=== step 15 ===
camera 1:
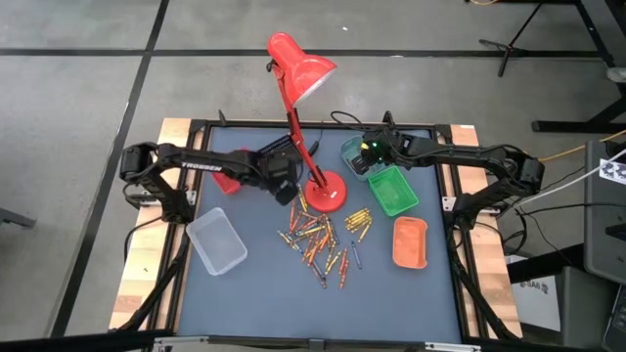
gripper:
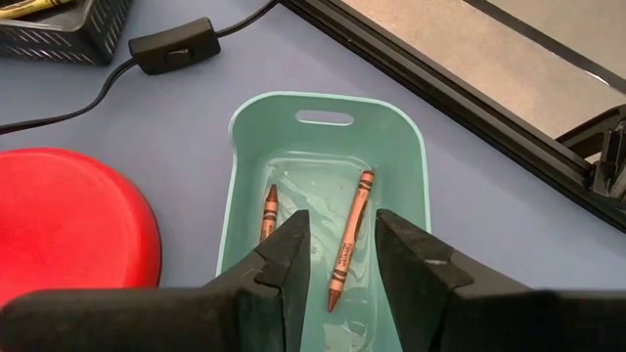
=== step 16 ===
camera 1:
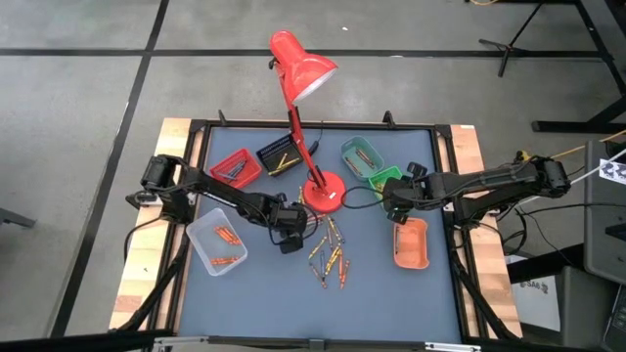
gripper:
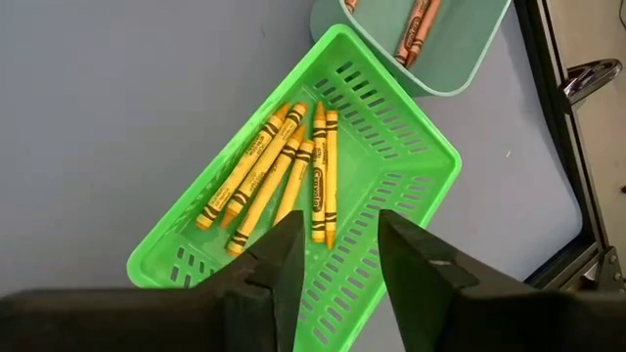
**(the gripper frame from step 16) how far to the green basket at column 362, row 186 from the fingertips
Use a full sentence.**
The Euclidean distance from the gripper fingertips to the green basket at column 362, row 186 is 12.1cm.

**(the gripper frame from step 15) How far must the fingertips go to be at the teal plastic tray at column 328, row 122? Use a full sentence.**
From the end effector fingertips to the teal plastic tray at column 328, row 122 it is 10.3cm.

